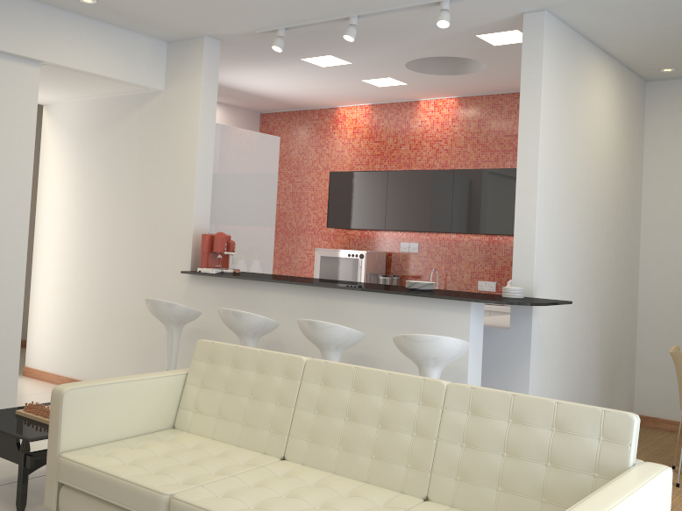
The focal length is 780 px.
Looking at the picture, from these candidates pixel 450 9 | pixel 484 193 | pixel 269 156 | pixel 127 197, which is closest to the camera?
pixel 450 9

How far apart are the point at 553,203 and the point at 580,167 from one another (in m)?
0.61

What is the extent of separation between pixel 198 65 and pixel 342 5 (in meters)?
1.58

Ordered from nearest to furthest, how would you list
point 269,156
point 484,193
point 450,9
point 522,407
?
point 522,407 → point 450,9 → point 269,156 → point 484,193

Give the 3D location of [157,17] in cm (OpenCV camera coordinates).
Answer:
(-144, -186, 593)

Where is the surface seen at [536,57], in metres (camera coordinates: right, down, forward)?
(1.35, -1.37, 5.36)

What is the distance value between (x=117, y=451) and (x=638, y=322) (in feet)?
17.3

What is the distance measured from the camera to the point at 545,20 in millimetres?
5330

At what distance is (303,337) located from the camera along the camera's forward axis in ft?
18.7

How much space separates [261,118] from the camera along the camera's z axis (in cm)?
1016

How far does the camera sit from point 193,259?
6.43 meters

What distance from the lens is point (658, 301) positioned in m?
7.26

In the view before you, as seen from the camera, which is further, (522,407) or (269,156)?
(269,156)

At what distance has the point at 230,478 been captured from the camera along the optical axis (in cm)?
346

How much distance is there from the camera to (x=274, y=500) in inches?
126

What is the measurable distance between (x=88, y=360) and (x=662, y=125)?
226 inches

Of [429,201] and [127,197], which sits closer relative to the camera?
[127,197]

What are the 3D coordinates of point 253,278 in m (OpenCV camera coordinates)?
(-0.66, 0.17, 5.86)

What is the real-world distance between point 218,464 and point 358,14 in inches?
134

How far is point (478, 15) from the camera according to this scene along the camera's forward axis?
5.53 metres

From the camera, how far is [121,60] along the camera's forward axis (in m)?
6.28

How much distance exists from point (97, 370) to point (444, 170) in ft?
13.1

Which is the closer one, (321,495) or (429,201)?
(321,495)
